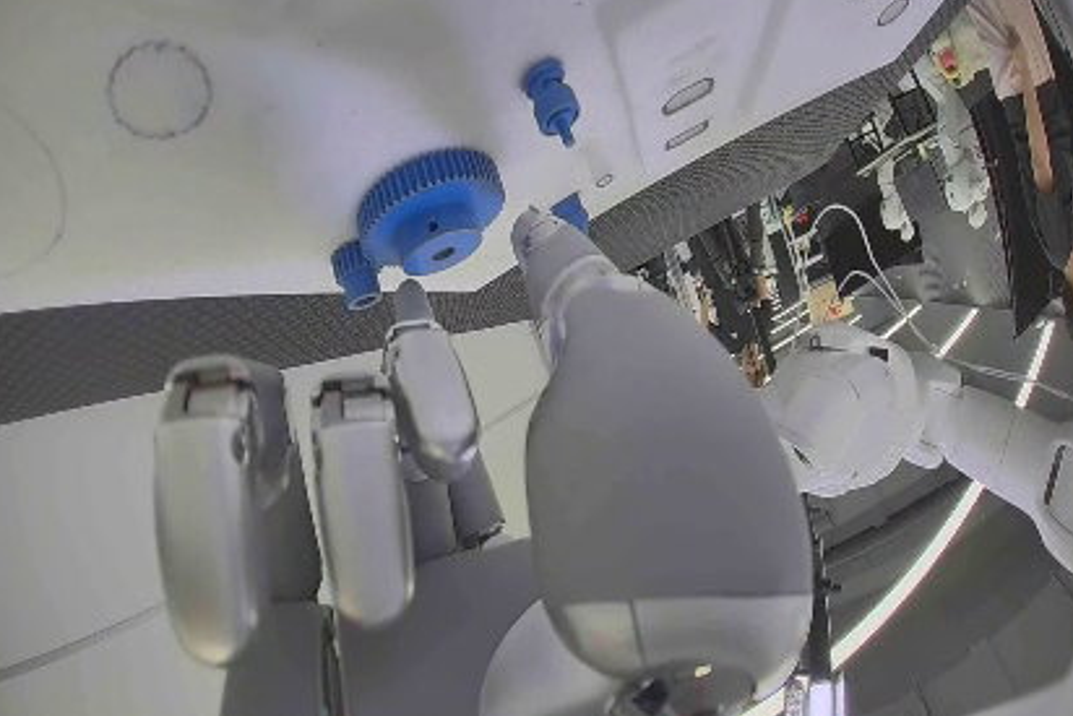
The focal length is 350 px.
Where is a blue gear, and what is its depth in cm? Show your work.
Location: (425, 214)
Edges: (360, 235), (501, 189)
Size in pixels = sqrt((501 - 360)**2 + (235 - 189)**2) = 148 px
Actual size ~ 5.6 cm
Depth = focal length * actual size / size in pixels = 350 * 5.6 / 148 = 13.2 cm
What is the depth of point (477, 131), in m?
0.116
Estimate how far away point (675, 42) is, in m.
0.096
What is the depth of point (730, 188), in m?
0.347
